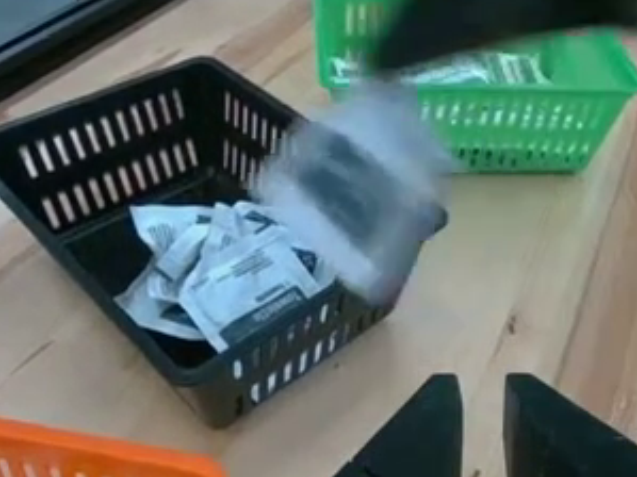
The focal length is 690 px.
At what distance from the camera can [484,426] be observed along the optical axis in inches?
9.51

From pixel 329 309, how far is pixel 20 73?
28.2cm

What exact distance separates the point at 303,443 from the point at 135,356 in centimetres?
7.6

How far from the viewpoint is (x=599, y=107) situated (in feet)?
1.052

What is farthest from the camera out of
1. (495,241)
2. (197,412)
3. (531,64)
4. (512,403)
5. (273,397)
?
(531,64)

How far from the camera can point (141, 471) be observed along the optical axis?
0.575 ft

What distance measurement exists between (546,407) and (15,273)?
0.272 metres

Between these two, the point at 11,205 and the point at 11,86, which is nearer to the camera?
the point at 11,205

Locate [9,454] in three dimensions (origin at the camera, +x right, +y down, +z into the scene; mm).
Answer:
(-78, 56, 186)

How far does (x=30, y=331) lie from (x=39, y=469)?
109mm

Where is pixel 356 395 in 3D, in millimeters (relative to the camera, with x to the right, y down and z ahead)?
(15, 58, 255)

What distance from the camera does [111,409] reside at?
0.839ft

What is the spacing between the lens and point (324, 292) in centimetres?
22.6

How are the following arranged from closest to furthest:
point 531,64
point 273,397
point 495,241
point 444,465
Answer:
1. point 444,465
2. point 273,397
3. point 495,241
4. point 531,64

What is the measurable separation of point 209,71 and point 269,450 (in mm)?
179

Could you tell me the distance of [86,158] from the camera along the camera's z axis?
0.319 m

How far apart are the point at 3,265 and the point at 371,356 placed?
16.3cm

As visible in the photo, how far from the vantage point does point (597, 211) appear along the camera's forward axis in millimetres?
332

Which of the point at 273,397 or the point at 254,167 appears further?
the point at 254,167

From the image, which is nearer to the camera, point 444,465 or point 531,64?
point 444,465

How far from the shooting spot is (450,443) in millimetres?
77

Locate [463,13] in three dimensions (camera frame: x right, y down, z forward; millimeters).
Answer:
(35, -53, 164)

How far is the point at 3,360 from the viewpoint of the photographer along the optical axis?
0.274 m
